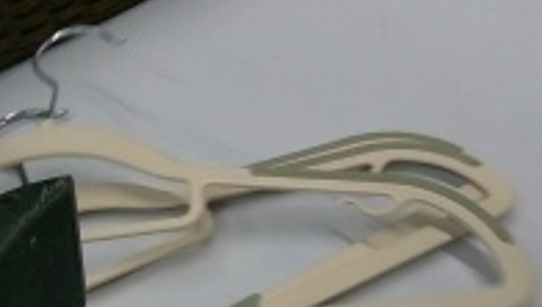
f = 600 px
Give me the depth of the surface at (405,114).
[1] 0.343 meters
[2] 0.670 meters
1
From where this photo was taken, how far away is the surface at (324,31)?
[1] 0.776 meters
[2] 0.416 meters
2
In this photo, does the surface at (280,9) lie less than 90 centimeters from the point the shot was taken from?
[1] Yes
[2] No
1
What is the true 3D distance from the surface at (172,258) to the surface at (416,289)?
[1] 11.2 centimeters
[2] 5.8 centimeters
1
